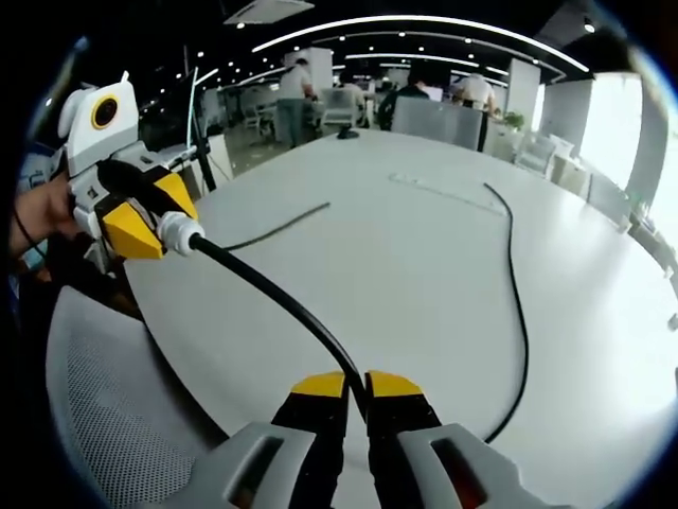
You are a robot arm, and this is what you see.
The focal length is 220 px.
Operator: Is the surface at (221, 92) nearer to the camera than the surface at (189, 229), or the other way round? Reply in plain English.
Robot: Comparing the surface at (189, 229) and the surface at (221, 92), the smaller distance from the camera belongs to the surface at (189, 229).
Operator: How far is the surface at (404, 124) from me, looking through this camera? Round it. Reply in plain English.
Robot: Seen from the camera, the surface at (404, 124) lies at a depth of 96 centimeters.
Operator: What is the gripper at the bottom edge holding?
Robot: a black cable
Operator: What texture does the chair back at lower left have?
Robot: fine mesh
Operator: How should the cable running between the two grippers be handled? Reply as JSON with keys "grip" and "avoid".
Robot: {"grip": "hold it firmly but gently, moving both grippers together", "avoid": "pulling it taut or bending it sharply"}
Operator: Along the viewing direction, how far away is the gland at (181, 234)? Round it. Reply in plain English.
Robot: The gland at (181, 234) sits 9 centimeters from the camera.
